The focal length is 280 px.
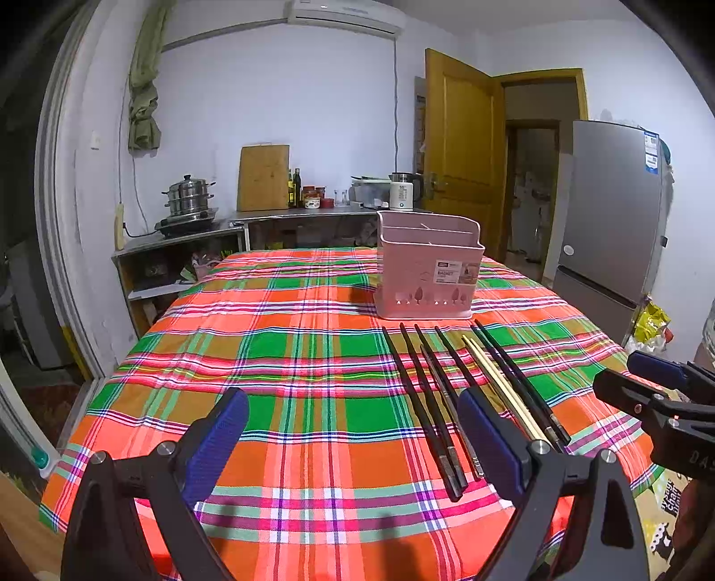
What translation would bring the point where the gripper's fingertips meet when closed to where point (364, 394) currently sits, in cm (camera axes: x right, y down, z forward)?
(1.0, 4.2, 12.1)

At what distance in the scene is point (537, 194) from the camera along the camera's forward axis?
10.153 ft

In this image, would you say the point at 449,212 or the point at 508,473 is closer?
the point at 508,473

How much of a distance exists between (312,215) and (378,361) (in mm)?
1208

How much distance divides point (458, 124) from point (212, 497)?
2143 millimetres

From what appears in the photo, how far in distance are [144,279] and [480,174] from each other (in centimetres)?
235.9

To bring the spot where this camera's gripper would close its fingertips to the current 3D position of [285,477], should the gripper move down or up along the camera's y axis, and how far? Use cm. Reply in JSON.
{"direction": "down", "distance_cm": 8.2}

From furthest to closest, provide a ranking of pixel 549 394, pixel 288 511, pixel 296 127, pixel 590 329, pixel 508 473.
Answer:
1. pixel 296 127
2. pixel 590 329
3. pixel 549 394
4. pixel 288 511
5. pixel 508 473

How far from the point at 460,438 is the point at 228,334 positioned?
0.964 ft

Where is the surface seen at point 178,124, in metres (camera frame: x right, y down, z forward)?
(-1.108, -1.182, 1.156)

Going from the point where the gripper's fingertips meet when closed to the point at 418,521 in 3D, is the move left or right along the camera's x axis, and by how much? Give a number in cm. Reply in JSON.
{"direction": "right", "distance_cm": 4.2}

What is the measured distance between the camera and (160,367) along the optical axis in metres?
0.257

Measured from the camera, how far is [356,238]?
183.9 centimetres

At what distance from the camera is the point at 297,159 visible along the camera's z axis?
1.577m

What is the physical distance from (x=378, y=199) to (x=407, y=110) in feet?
2.774

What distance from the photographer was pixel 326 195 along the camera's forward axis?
5.737ft

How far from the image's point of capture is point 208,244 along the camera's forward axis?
125.4cm

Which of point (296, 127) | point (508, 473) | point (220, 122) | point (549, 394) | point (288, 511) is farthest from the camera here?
point (296, 127)

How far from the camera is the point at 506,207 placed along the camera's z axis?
2.978m

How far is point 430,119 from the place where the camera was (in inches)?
55.79

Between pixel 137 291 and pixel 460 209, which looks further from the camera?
pixel 460 209

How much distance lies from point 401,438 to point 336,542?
3.98 inches

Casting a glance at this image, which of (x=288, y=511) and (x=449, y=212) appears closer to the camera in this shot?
(x=288, y=511)

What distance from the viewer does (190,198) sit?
1.167 meters

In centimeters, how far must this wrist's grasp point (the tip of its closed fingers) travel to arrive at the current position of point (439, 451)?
11.7

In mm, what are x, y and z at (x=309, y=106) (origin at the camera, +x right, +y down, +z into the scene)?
(-297, -1371, 1436)

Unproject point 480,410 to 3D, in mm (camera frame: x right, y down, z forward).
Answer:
(44, 34, 85)
